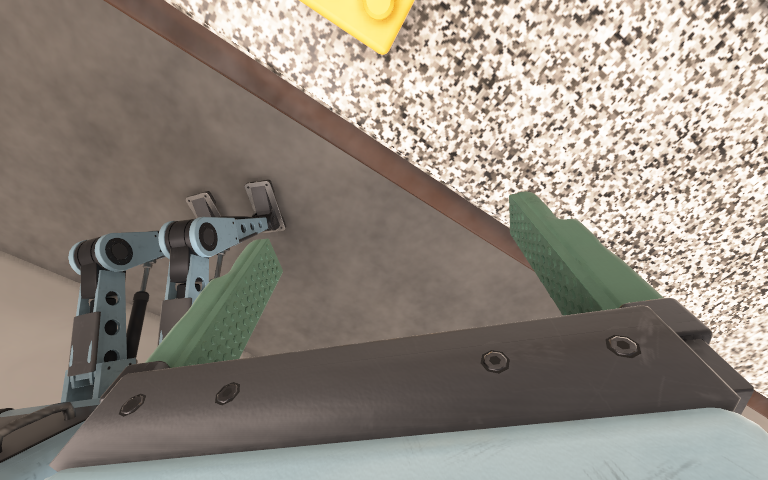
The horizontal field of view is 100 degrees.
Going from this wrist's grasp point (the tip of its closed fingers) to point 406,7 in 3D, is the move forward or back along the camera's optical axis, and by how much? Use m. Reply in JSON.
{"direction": "forward", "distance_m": 0.096}

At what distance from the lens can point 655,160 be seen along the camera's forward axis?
34.3 cm

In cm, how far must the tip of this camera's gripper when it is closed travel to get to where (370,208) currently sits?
104.0

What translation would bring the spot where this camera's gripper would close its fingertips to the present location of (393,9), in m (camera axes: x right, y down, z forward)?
(0.006, -0.174, 0.096)

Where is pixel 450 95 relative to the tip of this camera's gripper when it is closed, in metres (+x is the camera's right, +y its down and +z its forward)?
(0.063, -0.138, 0.162)

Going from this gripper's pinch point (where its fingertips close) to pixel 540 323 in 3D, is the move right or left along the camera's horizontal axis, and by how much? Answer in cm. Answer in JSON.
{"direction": "right", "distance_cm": 2.8}

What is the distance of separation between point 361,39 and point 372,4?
26mm

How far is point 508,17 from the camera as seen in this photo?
0.283 m

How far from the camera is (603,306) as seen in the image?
0.078 m

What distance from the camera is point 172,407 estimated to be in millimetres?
63

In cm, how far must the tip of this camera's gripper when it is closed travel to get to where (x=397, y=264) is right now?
115.9

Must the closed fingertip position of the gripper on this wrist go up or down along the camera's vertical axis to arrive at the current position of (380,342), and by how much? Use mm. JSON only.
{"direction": "down", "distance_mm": 23}

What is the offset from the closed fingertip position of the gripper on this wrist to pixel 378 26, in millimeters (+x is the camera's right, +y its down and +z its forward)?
(-6, -165, 102)

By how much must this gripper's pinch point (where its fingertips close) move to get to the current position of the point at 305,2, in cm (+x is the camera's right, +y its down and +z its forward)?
(-6.2, -18.0, 9.7)

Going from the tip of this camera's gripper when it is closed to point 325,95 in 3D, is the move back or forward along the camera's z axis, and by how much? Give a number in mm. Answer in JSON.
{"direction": "forward", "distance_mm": 164}

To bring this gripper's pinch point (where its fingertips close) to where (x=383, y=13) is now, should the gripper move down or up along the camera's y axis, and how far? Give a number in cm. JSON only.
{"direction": "up", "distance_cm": 16.7}

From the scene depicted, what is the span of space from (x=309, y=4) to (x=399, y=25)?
0.232ft

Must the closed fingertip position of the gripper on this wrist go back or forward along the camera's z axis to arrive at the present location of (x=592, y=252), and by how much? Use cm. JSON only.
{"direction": "back", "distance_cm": 5.7}

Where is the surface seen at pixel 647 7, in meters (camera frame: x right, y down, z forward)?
(0.225, -0.198, 0.278)

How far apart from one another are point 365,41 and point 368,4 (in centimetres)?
2.5
